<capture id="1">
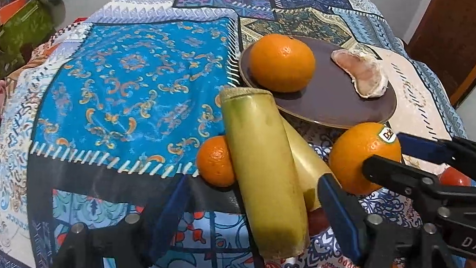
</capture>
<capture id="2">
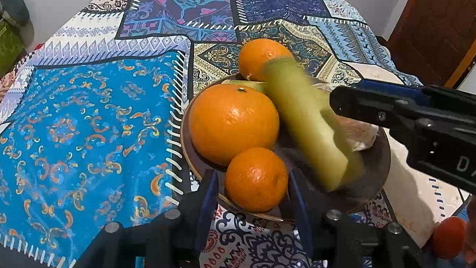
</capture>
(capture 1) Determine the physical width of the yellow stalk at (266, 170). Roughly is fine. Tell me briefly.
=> That'd be about 36 mm.
